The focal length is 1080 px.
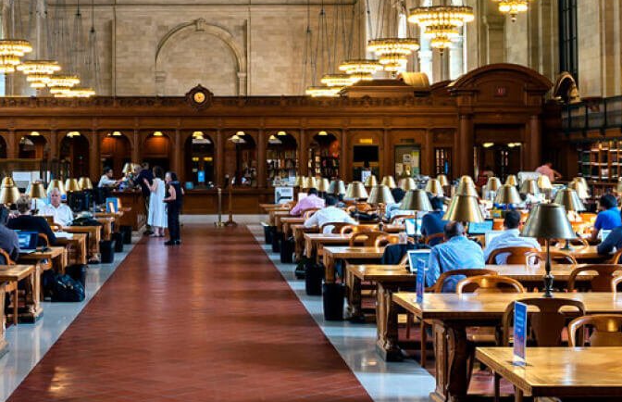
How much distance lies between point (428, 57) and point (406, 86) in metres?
8.41

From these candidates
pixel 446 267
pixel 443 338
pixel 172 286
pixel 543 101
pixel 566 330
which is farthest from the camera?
pixel 543 101

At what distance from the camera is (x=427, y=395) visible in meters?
7.54

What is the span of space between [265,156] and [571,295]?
22.9 metres

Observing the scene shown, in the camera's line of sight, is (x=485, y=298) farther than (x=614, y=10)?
No

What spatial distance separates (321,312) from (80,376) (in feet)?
13.4

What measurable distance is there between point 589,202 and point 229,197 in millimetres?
11090

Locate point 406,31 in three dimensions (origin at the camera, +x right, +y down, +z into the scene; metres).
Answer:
(3.42, -6.07, 38.96)

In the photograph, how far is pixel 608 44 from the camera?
22317 mm

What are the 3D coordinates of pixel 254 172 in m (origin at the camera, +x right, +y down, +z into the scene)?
(-1.70, -0.84, 32.18)

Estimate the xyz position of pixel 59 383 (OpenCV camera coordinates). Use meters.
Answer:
(-1.81, 1.32, 7.73)

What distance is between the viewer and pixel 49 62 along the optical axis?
104 feet

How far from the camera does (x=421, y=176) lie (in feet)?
86.5

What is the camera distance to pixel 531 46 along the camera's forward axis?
27419mm

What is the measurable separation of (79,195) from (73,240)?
16.1 ft

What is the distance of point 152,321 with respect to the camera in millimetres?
10721

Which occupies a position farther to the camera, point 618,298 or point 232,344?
point 232,344

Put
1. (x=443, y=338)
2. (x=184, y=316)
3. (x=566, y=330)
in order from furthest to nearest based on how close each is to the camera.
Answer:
(x=184, y=316) > (x=443, y=338) > (x=566, y=330)

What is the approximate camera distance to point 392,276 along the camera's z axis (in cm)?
867

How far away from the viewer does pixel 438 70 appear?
1510 inches

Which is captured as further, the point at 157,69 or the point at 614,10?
the point at 157,69

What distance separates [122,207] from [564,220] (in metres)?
17.6

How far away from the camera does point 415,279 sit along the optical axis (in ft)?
28.5
